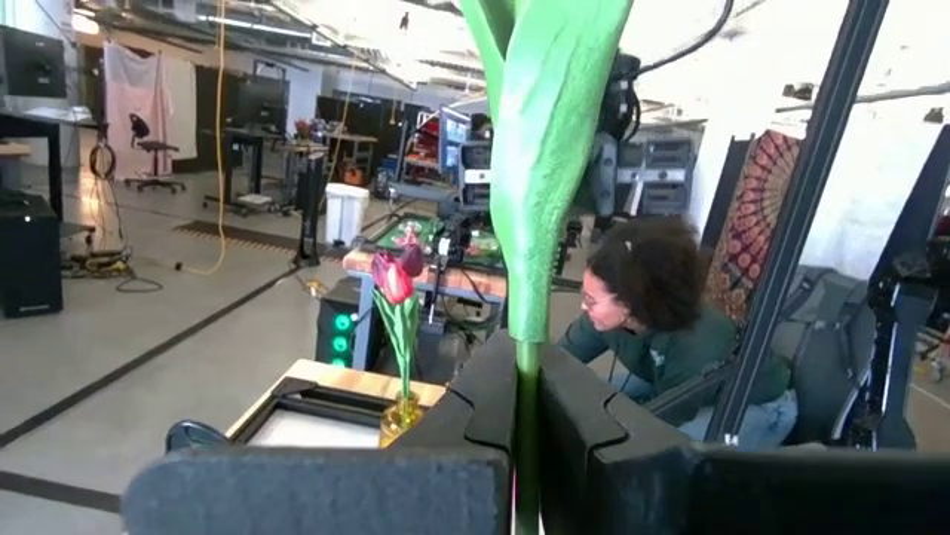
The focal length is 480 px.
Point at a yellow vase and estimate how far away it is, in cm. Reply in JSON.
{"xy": [394, 418], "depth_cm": 67.1}
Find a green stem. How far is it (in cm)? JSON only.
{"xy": [529, 349], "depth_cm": 8.9}
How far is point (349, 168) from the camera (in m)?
5.228
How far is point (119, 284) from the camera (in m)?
3.213
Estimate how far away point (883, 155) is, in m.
2.270
